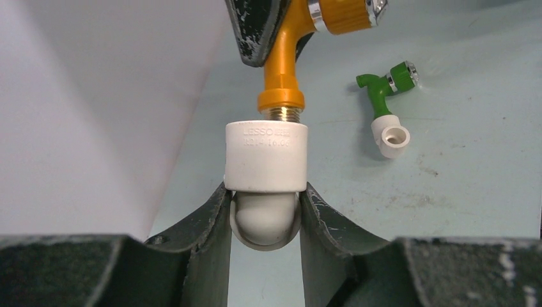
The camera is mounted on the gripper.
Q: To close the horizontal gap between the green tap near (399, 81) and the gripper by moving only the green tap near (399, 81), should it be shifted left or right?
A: left
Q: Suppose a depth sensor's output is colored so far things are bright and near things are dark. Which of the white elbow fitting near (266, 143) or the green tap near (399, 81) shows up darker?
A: the white elbow fitting
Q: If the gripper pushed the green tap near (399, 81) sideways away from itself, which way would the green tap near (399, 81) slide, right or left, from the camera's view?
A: right
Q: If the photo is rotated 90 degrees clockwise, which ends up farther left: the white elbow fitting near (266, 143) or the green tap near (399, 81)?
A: the white elbow fitting
